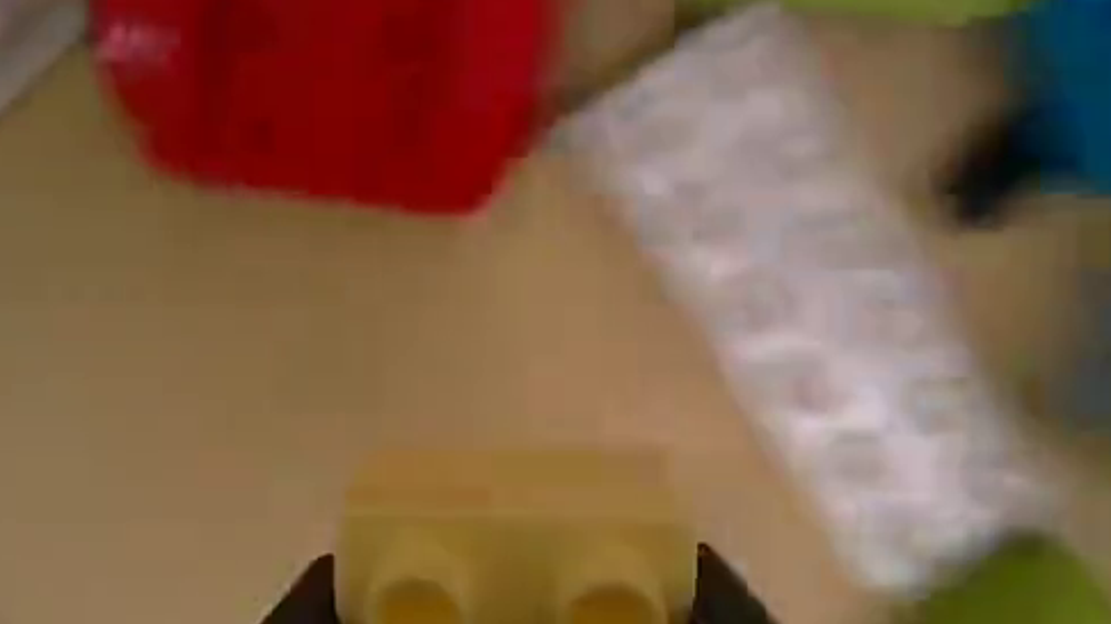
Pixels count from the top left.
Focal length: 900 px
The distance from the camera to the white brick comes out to 5.9 inches.
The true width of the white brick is 1.6 inches.
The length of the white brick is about 4.1 inches.
